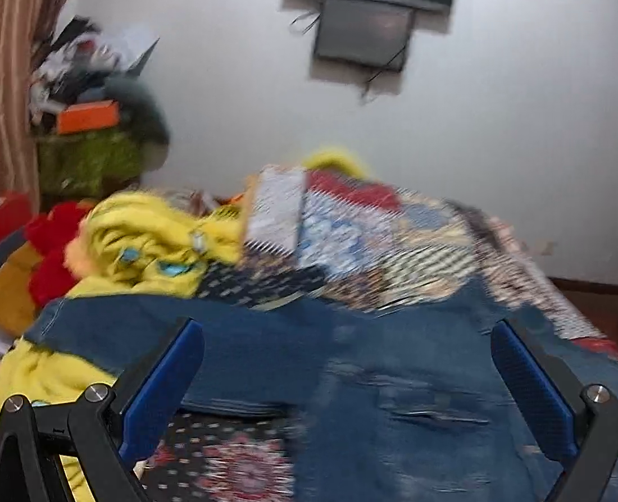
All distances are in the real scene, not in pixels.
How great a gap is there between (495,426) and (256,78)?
153.5cm

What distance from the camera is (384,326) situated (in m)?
0.438

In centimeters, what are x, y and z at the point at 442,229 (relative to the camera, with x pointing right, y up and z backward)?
(29.6, 4.6, -72.9)

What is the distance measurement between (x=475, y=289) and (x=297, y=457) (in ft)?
1.167

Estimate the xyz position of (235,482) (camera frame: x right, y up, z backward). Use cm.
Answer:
(-7.6, -22.0, -26.9)

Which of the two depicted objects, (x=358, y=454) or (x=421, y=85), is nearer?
(x=358, y=454)

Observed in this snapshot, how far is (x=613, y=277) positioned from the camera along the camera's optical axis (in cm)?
159.2

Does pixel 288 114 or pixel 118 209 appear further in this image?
pixel 288 114

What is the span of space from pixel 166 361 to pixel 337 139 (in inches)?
59.38

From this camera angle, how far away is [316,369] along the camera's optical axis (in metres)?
0.372

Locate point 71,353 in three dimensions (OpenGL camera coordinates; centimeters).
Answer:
(-30.0, -13.3, -34.6)

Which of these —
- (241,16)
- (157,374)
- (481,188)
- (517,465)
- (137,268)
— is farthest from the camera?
(481,188)

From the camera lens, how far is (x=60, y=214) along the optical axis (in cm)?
53.7

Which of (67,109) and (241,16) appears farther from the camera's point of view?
(241,16)

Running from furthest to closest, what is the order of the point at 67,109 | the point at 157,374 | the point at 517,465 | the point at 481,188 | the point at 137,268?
the point at 481,188, the point at 67,109, the point at 137,268, the point at 517,465, the point at 157,374

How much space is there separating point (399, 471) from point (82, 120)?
1482 millimetres

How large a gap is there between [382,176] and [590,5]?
1474mm

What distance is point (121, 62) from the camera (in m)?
1.246

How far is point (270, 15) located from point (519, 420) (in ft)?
5.310

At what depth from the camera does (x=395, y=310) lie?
18.81 inches

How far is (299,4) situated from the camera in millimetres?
1228

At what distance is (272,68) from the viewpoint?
138.1cm

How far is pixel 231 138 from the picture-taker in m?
1.553
